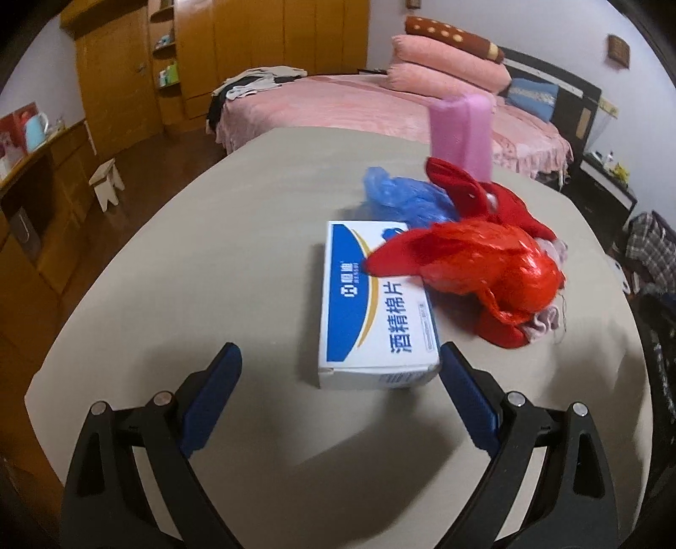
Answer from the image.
viewer distance to the spot at pixel (245, 389): 12.6 centimetres.
viewer distance to the spot at pixel (391, 307): 12.6 centimetres.
viewer distance to the spot at pixel (346, 334): 11.6 centimetres.
viewer distance to the spot at pixel (195, 114): 204.0 centimetres.
viewer distance to the spot at pixel (524, 273): 10.9 centimetres.
viewer distance to the spot at pixel (320, 466): 10.2 centimetres.
d(the spot at pixel (320, 466), the spot at pixel (129, 372)): 13.5 centimetres.
